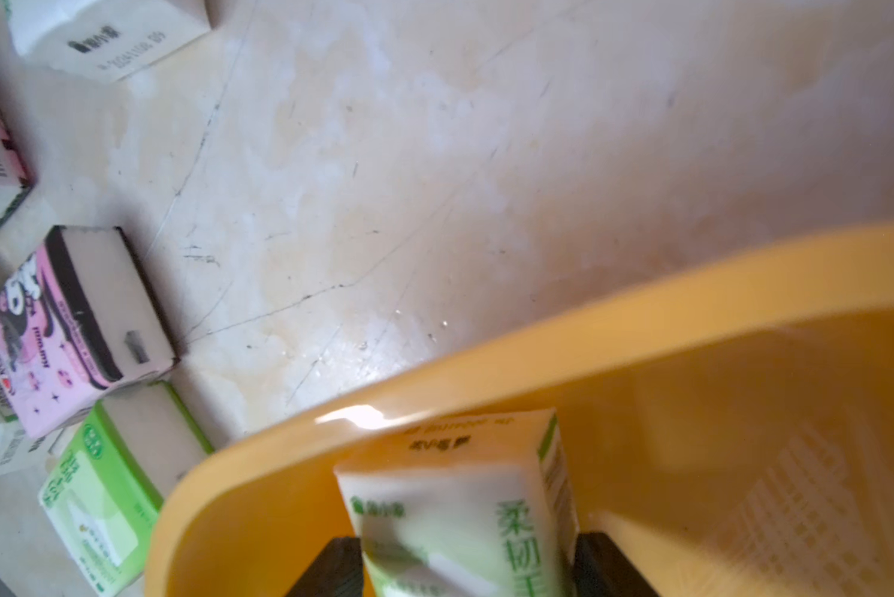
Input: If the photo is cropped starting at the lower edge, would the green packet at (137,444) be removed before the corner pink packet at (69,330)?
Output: Yes.
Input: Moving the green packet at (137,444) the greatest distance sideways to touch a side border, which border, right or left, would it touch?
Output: Right.
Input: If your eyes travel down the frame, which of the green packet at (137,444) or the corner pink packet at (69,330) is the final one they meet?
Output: The green packet.
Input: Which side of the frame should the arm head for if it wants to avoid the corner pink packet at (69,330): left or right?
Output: Right.
